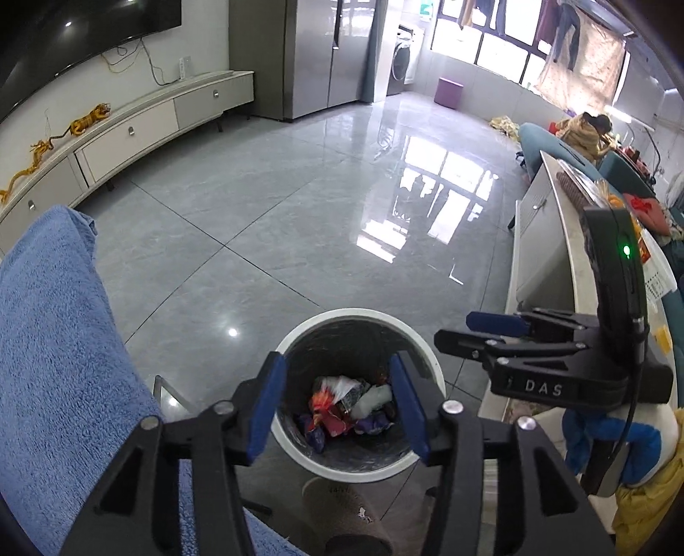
- State how much farther from the camera pixel x=279, y=161 is than pixel x=447, y=335. I need it in mm. Number only.
= 969
- State how much farther from the camera pixel x=420, y=80 is than pixel x=149, y=198. I need it in mm. Number only.
= 1553
- State how much farther from the camera pixel x=178, y=371 is than pixel x=441, y=433. I need it in mm. Number only.
= 486
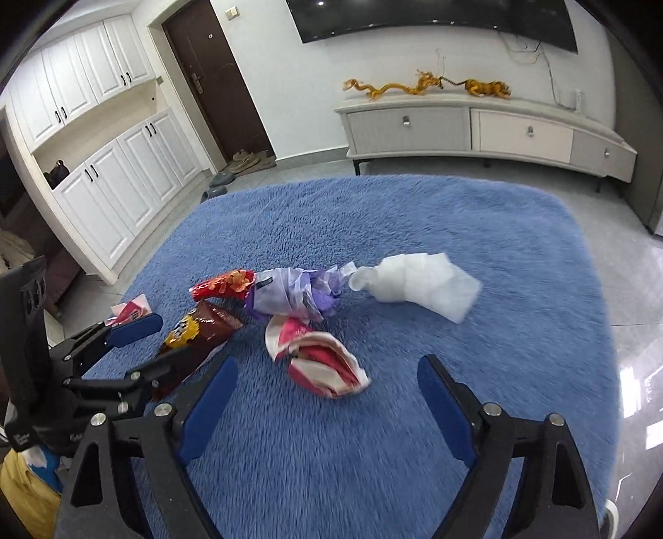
- State how much farther from the camera pixel x=234, y=161 is than pixel x=233, y=99. I need it in mm. Number only.
= 511
- State how much farther from the camera pixel x=216, y=169 is than pixel x=471, y=171. I need it in mm. Number only.
= 1149
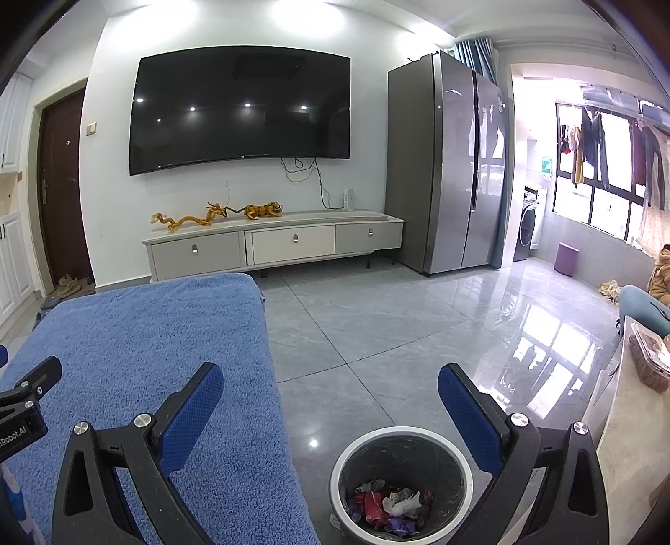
- State how much farther from the camera pixel x=220, y=124 is than pixel x=310, y=369. I need it in mm. Number only.
= 314
